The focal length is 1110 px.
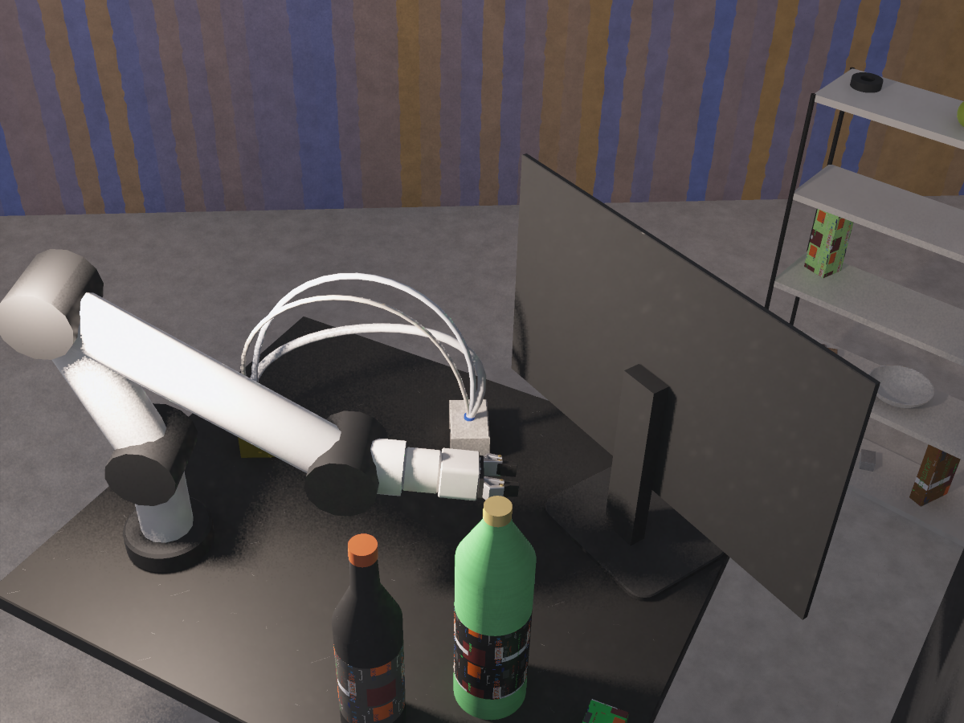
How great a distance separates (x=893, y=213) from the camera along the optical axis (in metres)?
2.520

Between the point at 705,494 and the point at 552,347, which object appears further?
the point at 552,347

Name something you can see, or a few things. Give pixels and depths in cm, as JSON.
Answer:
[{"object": "bottle", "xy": [492, 614], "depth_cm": 118.7}]

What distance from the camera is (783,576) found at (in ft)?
4.285

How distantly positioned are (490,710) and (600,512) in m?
0.370

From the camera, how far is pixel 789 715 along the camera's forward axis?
2.336 meters

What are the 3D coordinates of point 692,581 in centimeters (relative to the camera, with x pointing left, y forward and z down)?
(-28.2, 148.1, 29.4)

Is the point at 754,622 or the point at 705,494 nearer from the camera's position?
the point at 705,494

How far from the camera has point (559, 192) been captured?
4.639 ft

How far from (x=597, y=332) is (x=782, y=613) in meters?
1.375

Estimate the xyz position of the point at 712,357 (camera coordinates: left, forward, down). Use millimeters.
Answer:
(-266, 1276, -4)

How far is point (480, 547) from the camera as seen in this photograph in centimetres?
116.0

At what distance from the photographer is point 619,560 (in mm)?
1494

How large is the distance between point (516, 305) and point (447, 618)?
18.01 inches

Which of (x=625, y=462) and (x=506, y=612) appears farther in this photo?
(x=625, y=462)

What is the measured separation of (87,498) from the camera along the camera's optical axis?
109.98 inches

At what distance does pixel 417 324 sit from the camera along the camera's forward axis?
1491 mm

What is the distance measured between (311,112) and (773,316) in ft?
9.251
